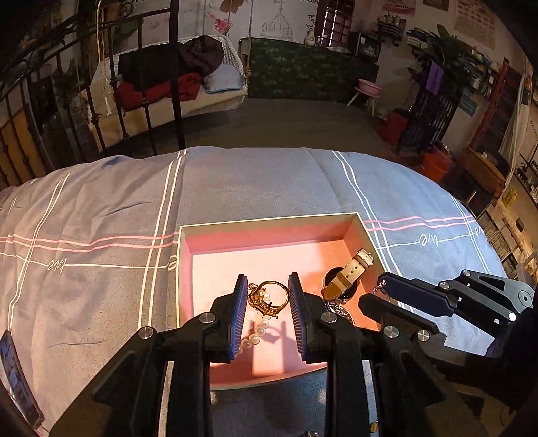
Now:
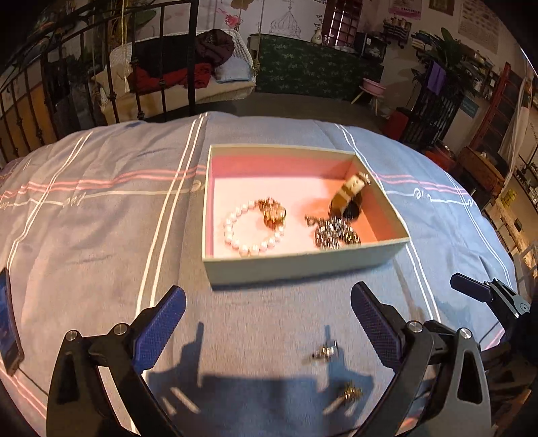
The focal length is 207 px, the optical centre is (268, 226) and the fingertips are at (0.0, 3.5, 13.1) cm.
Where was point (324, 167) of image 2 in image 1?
[318, 230]
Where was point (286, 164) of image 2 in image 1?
[273, 234]
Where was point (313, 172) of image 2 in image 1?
[306, 237]
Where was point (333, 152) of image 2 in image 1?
[329, 215]
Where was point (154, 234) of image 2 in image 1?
[138, 321]
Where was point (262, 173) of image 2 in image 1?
[246, 244]
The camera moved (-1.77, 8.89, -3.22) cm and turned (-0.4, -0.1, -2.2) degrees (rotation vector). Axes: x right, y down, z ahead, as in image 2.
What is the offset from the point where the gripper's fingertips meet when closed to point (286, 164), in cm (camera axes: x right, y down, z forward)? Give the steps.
Same point in image 1: (273, 234)
Lens distortion: small
With the camera's turn undone = (273, 234) rotated by (0.4, 0.1, 2.2) degrees = (273, 233)
Shift in y = 233 - 164 = 69 px
Pixels from centre = 233 - 226 = 7 px
Depth = (focal length * move down - pixels from centre * move ahead) / shift = (207 * 8.89 - 7 * (-3.22)) / 69 = (1840.23 - (-22.54)) / 69 = 1862.77 / 69 = 27.0 cm
Right of the camera ~ 2.4 cm
Down from the camera ~ -8.4 cm
Offset = (right, down, depth) - fingertips = (2.4, -8.4, 27.0) - (0.0, 3.5, 13.1) = (2.4, -11.9, 13.9) cm
Between the fingers? no
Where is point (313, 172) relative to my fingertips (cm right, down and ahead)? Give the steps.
Same point in image 1: (306, 237)
Lens distortion: small
With the camera's turn undone = (306, 237) rotated by (0.4, 0.1, 2.2) degrees = (306, 237)
Shift in y = 237 - 172 = 65 px
Pixels from centre = 237 - 226 = 11 px
Depth = (focal length * move down - pixels from centre * move ahead) / shift = (207 * 8.89 - 11 * (-3.22)) / 65 = (1840.23 - (-35.42)) / 65 = 1875.65 / 65 = 28.9 cm
Right of the camera ~ 6.5 cm
Down from the camera ~ -7.8 cm
Offset = (right, down, depth) - fingertips = (6.5, -7.8, 28.9) - (0.0, 3.5, 13.1) = (6.5, -11.3, 15.8) cm
Between the fingers? no
